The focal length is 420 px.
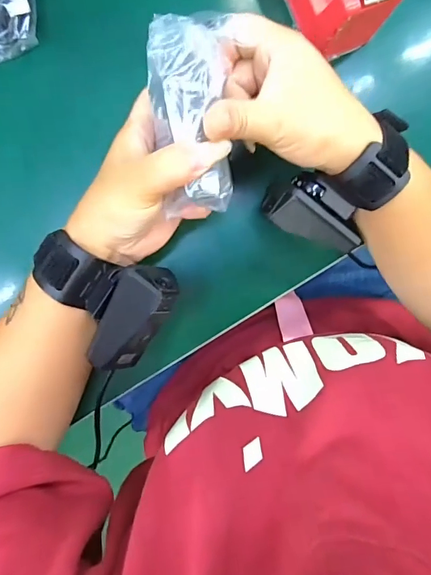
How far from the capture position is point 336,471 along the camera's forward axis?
22.8 centimetres

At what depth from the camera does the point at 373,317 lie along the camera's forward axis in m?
0.457

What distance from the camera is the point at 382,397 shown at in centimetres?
25.6

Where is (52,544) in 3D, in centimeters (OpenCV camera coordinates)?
(-7.9, 12.3, 23.0)

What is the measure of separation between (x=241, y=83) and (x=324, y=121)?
55mm

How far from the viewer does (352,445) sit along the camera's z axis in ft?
0.787

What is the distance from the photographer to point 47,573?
0.702ft

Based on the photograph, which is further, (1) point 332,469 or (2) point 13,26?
(2) point 13,26

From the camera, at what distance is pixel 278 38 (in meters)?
0.215

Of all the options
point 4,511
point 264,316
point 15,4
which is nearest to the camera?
point 4,511

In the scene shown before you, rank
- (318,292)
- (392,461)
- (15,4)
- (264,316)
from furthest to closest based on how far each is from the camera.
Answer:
(318,292) → (264,316) → (15,4) → (392,461)

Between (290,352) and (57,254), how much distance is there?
18.4 centimetres

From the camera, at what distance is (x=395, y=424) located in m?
0.239

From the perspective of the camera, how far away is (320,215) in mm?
272

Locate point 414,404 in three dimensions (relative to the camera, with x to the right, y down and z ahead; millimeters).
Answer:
(109, 61, 243)

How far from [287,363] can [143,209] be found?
161mm

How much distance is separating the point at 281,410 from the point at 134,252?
13.7 cm

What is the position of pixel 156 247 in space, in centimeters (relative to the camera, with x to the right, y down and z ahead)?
(-3.9, -2.7, 27.7)

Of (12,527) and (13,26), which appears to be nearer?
(12,527)

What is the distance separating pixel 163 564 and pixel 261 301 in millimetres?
182

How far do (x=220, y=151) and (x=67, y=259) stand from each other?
0.109m

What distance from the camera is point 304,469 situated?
23.5 centimetres

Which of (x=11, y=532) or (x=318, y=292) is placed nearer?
(x=11, y=532)
